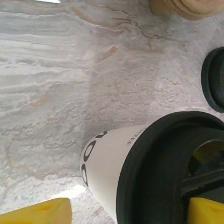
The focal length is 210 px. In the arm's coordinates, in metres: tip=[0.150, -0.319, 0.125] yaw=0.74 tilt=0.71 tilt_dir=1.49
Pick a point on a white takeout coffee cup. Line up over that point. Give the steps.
White takeout coffee cup: pixel (105, 168)
Going straight down, the gripper lands at: (129, 209)
Offset right in the picture ≈ 0.007 m (as if seen from straight overhead; perspective puts the point's pixel left of the landing spot)
Offset up in the picture ≈ 0.012 m
Picture right, in the arm's axes = (cos(yaw), sin(yaw)) = (cos(0.74), sin(0.74)) = (0.738, 0.674)
Picture up, in the arm's axes = (-sin(yaw), cos(yaw)) = (-0.674, 0.738)
Move = offset right · picture right + offset up · picture up = 0.007 · (0.738, 0.674) + 0.012 · (-0.674, 0.738) = (-0.003, 0.014) m
New position = tip + move = (0.150, -0.319) + (-0.003, 0.014) = (0.147, -0.305) m
Length of the move = √((-0.003)² + 0.014²) = 0.014 m
Lined up before the move (within 0.02 m)? 0.014 < 0.02, so yes
